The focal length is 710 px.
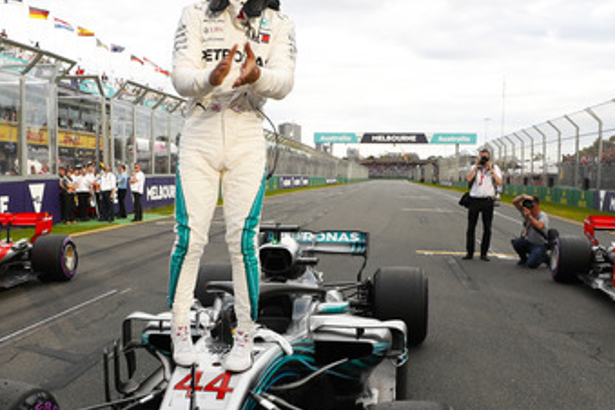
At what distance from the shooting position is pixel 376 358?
4.04 m

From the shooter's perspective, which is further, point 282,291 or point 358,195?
point 358,195

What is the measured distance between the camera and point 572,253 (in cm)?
929

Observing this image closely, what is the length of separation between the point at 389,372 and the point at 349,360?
0.55 metres

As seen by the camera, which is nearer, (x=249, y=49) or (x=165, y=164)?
(x=249, y=49)

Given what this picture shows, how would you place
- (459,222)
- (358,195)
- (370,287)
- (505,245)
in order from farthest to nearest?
(358,195)
(459,222)
(505,245)
(370,287)

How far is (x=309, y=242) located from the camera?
5884mm

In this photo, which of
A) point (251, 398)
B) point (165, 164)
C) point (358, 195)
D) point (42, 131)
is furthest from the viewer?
point (358, 195)

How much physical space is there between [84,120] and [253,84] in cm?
1948

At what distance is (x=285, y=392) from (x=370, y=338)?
61cm

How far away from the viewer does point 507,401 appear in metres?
4.68

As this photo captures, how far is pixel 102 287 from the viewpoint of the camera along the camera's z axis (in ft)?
29.5

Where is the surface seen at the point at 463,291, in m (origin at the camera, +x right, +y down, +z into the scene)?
(2.00, 1.13, 9.11)

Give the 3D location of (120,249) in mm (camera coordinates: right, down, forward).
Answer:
(-3514, 860, 13270)

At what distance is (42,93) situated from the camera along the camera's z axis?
18.3 meters

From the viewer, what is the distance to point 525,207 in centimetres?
1083

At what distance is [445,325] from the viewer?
7.00 m

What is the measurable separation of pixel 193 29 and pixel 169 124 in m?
25.3

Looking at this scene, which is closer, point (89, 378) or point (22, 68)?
point (89, 378)

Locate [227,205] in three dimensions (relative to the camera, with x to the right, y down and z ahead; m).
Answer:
(-0.37, 0.01, 3.28)

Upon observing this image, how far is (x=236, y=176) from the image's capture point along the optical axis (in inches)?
133

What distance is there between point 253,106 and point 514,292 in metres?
6.45

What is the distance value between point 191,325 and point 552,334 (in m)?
4.34
